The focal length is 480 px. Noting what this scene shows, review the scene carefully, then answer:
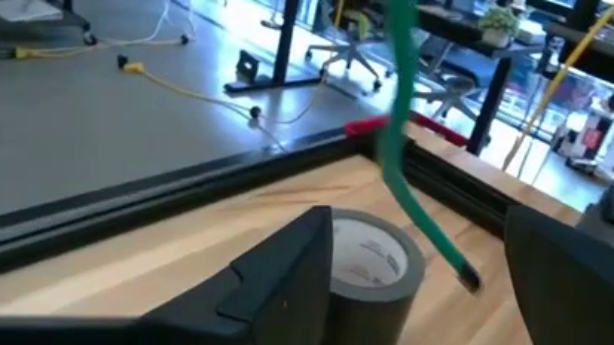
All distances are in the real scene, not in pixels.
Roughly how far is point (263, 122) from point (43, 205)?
1.279 meters

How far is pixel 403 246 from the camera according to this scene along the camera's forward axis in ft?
1.282

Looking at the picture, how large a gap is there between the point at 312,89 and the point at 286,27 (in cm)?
50.4

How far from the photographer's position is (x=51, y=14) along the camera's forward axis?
3.214 m

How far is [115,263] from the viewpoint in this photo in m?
0.420

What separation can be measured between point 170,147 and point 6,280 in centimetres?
207.4

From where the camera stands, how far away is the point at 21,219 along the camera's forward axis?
177.9cm

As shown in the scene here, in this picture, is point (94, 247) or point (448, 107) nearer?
point (94, 247)

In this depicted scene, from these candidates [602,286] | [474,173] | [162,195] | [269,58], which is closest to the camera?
[602,286]

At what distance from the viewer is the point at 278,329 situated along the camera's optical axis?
7.0 cm

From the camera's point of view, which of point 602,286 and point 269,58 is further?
point 269,58

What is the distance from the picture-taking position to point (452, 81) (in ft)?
10.486

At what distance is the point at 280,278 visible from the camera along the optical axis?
0.072 meters

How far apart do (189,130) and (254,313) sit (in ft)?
8.571

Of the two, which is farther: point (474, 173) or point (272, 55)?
point (272, 55)

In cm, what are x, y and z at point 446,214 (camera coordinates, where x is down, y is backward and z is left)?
(5.3, -58.6, -17.4)

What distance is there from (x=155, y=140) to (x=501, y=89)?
168.9 cm

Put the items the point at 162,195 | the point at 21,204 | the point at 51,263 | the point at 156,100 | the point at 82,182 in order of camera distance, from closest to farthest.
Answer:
the point at 51,263, the point at 162,195, the point at 21,204, the point at 82,182, the point at 156,100

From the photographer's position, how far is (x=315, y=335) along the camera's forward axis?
0.296ft

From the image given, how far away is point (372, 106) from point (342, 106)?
250 mm

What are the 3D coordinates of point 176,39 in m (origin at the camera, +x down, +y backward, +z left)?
(-1.037, -3.820, 1.002)

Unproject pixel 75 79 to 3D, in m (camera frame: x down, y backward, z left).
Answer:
(-0.526, -2.831, 1.288)

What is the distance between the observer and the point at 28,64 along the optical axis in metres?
2.880
